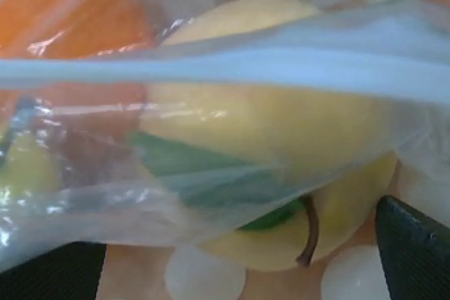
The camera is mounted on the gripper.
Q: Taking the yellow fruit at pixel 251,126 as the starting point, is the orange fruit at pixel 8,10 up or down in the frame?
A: Up.
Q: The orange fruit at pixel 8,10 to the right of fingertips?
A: No.
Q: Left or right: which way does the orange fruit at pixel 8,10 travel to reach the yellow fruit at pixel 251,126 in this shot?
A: Right.
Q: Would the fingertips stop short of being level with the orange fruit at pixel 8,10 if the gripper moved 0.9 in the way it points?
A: Yes.
